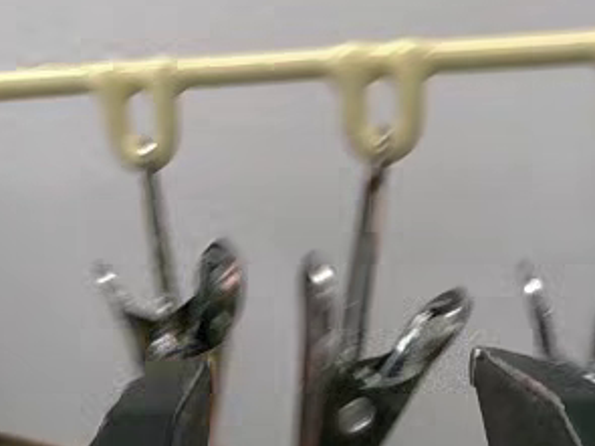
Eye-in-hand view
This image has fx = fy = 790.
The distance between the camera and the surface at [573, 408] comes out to 7.8 centimetres.
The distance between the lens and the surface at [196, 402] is 8.7 centimetres.
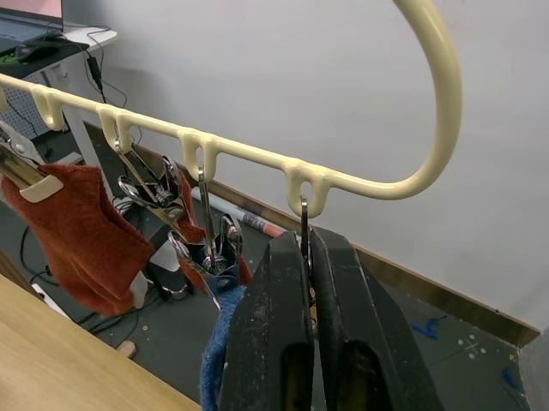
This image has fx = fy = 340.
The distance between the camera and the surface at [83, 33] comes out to 99.1 centimetres.
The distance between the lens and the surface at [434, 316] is 101.5 centimetres.
